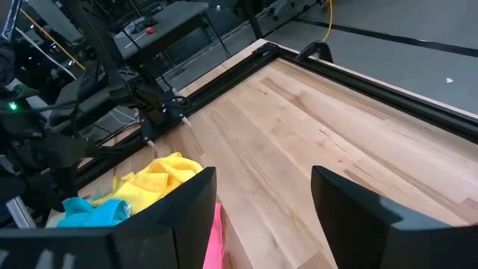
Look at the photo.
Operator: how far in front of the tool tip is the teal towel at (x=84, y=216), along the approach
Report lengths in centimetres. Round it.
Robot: Looks like 22 cm.
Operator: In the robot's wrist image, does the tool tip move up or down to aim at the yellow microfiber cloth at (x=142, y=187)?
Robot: It has to go down to point at the yellow microfiber cloth.
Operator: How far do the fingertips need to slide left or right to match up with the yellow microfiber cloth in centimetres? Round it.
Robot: 20 cm left, more or less.
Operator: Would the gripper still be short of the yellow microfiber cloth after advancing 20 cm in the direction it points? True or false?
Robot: True.
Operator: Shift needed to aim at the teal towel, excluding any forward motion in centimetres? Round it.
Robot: The offset is 27 cm left and 20 cm down.
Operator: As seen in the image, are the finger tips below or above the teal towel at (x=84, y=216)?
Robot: The finger tips appear above the teal towel at (x=84, y=216) in the image.
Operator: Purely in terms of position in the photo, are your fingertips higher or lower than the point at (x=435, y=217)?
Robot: In the photo, the fingertips appear higher than the point at (x=435, y=217).
